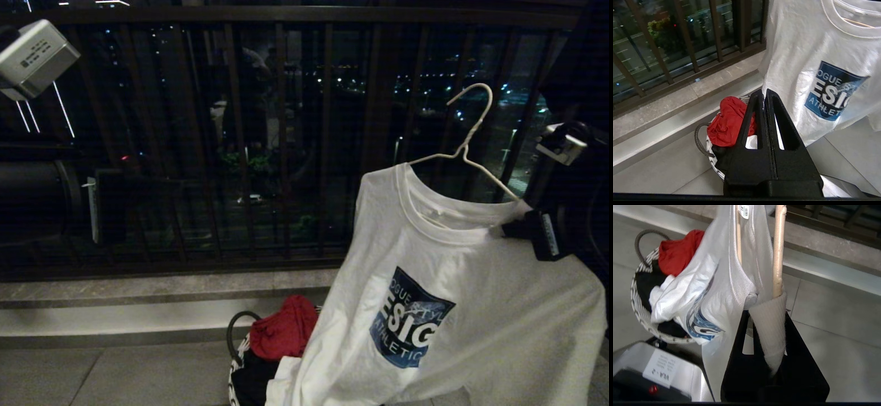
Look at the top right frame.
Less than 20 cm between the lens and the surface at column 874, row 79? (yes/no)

no

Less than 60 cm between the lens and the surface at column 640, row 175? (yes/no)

no

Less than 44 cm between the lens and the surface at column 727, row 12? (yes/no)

no

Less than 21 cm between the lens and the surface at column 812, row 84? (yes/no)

no

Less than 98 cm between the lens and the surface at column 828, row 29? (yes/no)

yes

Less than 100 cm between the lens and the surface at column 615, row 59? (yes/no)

yes

